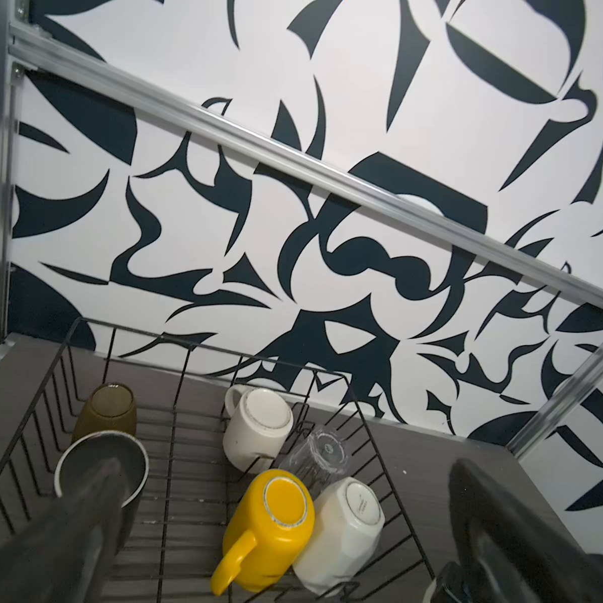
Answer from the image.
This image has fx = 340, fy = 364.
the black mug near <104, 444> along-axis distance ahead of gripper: 17.4 cm.
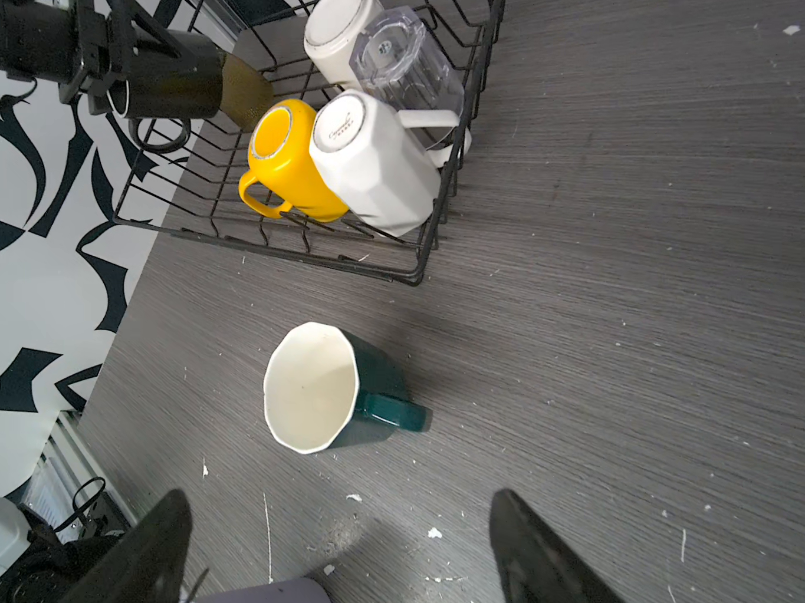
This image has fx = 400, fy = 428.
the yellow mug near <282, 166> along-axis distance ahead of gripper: 28.5 cm.
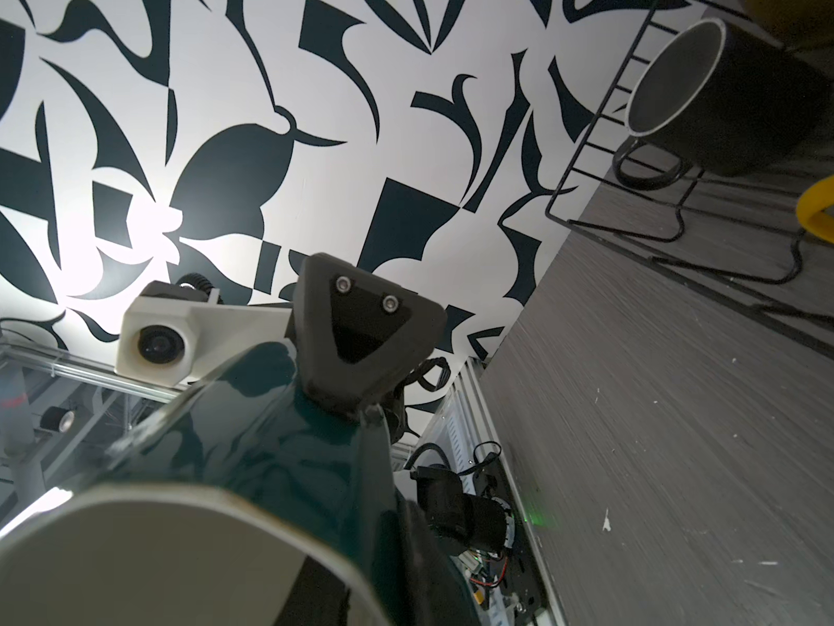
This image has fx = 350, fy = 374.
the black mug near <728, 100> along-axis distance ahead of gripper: 22.0 cm.
